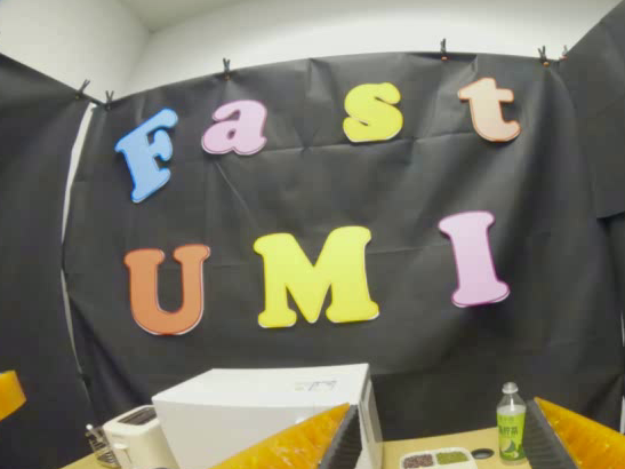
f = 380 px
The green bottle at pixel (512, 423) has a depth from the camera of 52.5 centimeters.
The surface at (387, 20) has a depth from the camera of 126.8 centimeters.
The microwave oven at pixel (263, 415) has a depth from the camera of 57.5 centimeters.
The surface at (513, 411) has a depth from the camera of 53.1 centimeters.
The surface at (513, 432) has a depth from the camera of 52.2 centimeters.
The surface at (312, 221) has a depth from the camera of 104.8 centimeters.
